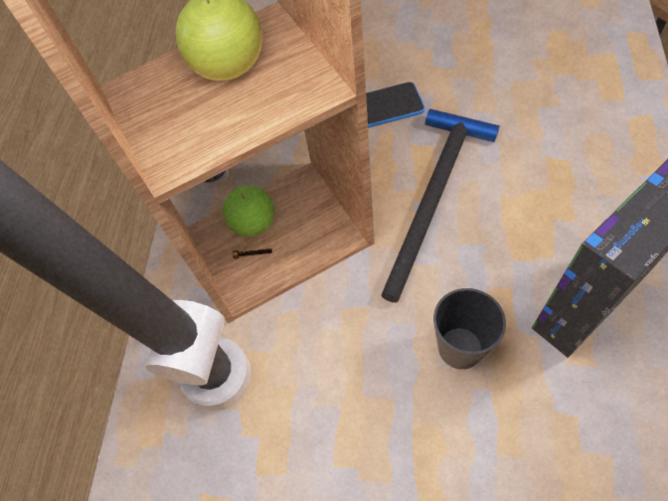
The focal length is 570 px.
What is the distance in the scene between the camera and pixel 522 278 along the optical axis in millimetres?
775

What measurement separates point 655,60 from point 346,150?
596 mm

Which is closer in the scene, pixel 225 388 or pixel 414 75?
pixel 225 388

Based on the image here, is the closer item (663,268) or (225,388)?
(225,388)

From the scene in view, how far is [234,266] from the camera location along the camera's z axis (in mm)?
811

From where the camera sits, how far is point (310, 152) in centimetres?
85.4

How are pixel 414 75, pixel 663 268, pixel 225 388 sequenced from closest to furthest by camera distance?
1. pixel 225 388
2. pixel 663 268
3. pixel 414 75

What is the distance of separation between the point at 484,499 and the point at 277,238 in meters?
0.43

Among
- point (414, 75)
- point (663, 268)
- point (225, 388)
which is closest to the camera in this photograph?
point (225, 388)

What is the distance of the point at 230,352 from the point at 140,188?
29.6cm

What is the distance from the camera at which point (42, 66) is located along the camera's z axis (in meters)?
2.08

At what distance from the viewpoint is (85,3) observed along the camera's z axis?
2227mm

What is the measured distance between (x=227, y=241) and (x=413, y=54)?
0.47 m

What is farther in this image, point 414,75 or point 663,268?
point 414,75

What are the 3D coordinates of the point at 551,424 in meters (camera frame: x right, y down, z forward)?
(0.257, 0.207, 0.683)

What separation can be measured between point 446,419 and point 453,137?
0.42m

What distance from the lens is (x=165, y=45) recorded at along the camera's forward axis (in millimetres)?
2063

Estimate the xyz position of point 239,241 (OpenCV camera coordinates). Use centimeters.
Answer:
(-14.1, -1.4, 83.1)

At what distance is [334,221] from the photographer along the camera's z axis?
83.3 centimetres

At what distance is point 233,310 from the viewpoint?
0.78 m

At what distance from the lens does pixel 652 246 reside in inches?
21.09

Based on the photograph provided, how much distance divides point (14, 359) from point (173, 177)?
1.28m

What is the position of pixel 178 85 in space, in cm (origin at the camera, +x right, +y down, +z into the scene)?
(-16.2, -17.1, 58.2)
